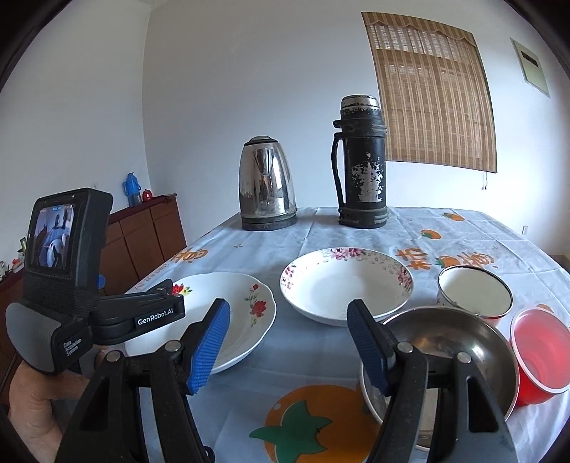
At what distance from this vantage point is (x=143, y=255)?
1777 millimetres

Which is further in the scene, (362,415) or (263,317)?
(263,317)

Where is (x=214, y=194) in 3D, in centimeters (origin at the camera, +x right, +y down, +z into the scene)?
(-72.3, -50.8, 205.9)

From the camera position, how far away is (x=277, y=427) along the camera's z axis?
0.126 m

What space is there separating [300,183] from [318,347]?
171.4cm

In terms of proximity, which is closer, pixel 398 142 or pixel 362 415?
pixel 362 415

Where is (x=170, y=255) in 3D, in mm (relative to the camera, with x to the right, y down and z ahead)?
(-1276, 116, 2152)

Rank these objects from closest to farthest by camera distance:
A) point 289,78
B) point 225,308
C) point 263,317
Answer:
point 225,308, point 263,317, point 289,78

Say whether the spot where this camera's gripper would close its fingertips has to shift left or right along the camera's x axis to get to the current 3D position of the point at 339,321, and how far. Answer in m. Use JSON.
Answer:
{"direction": "right", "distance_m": 0.050}

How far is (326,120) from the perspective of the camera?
5.011 ft

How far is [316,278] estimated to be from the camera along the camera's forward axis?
1.047 ft

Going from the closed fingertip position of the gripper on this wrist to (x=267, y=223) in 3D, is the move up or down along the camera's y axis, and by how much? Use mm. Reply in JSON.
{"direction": "up", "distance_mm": 93}

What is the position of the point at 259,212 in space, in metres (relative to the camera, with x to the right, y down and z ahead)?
(-0.071, -0.084, 0.561)

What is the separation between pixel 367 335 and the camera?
0.084 metres

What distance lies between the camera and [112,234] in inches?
55.42

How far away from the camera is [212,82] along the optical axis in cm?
158.3

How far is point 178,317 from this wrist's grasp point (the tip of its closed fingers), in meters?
0.093

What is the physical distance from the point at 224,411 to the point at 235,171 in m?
1.994

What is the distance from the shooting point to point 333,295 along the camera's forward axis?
283 millimetres

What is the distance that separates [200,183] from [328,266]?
206.7 centimetres

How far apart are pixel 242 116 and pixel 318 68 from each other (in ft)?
2.590

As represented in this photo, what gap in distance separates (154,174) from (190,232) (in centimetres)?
85.9

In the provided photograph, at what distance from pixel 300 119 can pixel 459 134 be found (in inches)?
55.21

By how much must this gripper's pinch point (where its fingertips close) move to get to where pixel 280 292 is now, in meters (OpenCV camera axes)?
(-0.011, 0.030, 0.174)

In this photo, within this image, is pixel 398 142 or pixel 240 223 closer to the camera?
pixel 240 223

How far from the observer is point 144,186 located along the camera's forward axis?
2149mm

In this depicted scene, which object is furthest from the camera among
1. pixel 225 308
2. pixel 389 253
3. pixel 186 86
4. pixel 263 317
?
pixel 186 86
